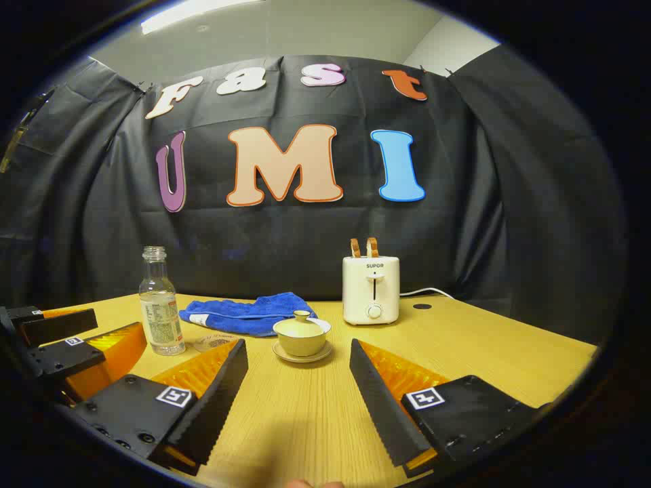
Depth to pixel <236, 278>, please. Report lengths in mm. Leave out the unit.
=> 698
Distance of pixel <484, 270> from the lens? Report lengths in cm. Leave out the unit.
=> 64.2
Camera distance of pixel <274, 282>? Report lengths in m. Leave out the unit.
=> 0.707
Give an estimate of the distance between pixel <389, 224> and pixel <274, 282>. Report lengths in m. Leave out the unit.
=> 0.443
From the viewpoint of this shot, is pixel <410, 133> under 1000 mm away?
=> Yes.
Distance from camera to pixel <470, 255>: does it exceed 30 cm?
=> Yes.
